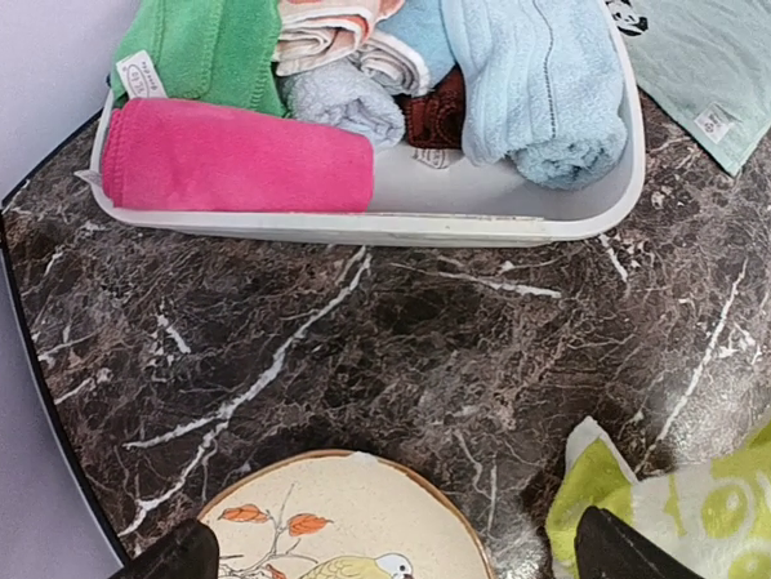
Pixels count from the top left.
Q: Assuming x increases rightward, does the pale blue cloth seen at (x=536, y=61) have a smaller x-coordinate than the image's centre pixel?
A: No.
Q: Does a rightward nudge carry the pale blue cloth seen at (x=536, y=61) away from the centre or toward the centre of the image?
A: Away from the centre.
